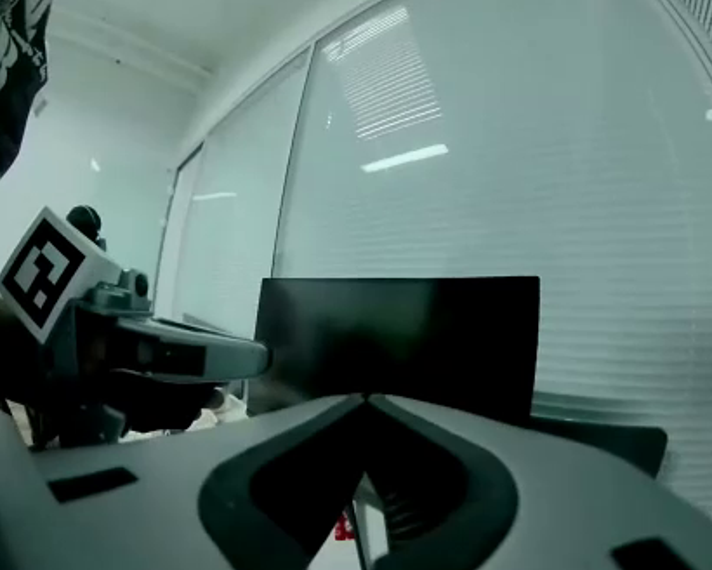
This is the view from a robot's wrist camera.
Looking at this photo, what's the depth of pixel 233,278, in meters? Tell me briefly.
Roughly 1.13 m.
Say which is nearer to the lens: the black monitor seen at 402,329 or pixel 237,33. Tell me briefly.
I'd say the black monitor seen at 402,329.
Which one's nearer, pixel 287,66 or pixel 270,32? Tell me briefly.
It's pixel 287,66.
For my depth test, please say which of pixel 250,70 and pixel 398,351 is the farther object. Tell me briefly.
Pixel 250,70, by depth.
